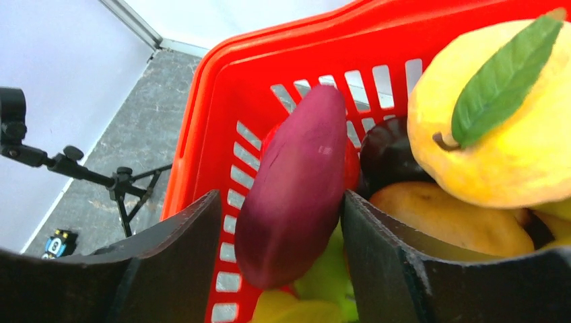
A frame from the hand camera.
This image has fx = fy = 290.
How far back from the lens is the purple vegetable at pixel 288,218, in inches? 4.9 inches.
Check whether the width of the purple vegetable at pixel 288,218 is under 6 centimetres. Yes.
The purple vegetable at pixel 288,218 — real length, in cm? 9.9 centimetres.
